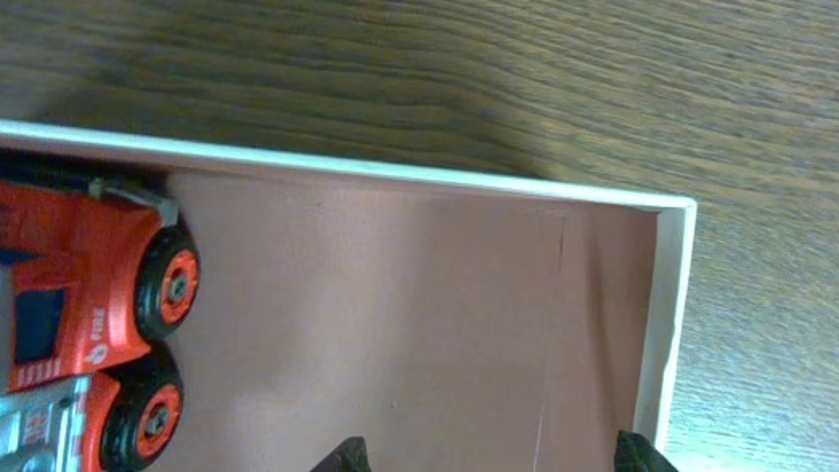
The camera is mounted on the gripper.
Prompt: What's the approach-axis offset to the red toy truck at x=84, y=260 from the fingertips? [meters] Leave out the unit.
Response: 0.045

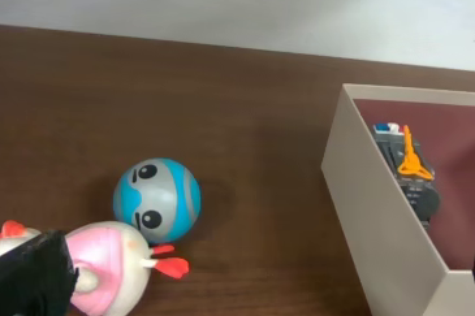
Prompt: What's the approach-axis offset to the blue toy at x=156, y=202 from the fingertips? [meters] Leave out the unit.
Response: 0.143

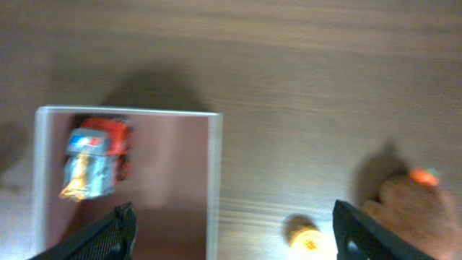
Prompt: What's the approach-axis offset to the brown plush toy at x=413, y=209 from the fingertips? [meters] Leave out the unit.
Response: 0.162

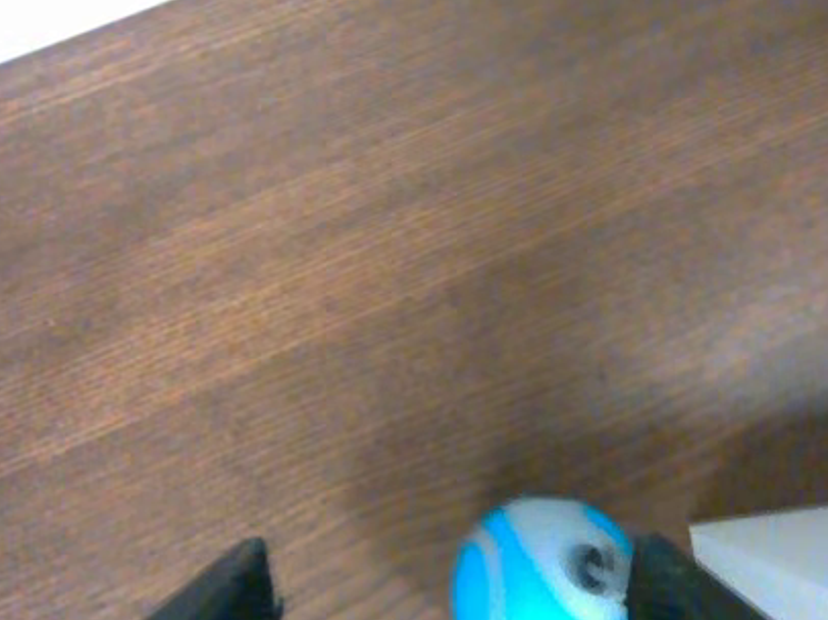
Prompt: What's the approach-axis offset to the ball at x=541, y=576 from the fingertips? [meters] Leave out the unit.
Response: 0.047

